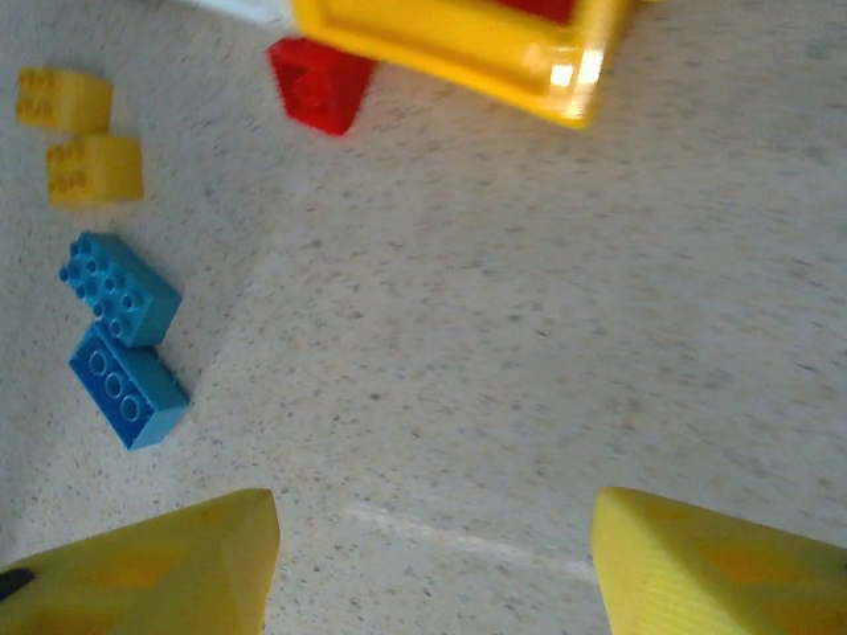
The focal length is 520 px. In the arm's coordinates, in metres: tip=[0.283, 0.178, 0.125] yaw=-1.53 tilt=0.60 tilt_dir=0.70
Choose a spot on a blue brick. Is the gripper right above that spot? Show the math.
Blue brick: at (130, 298)
Where the gripper would land: (548, 412)
Offset right in the picture ≈ -0.201 m
Offset up in the picture ≈ 0.049 m
Picture right, in the arm's axes = (cos(yaw), sin(yaw)) = (cos(-1.53), sin(-1.53)) = (0.041, -0.999)
Picture up, in the arm's axes = (-sin(yaw), cos(yaw)) = (0.999, 0.041)
Move = offset right × picture right + offset up × picture up = -0.201 × (0.041, -0.999) + 0.049 × (0.999, 0.041) = (0.041, 0.203) m
Goal = tip + move = (0.283, 0.178) + (0.041, 0.203) = (0.324, 0.381) m
Length of the move = √(0.041² + 0.203²) = 0.207 m
Lined up (within 0.02 m)? 0.207 ≥ 0.02, so no
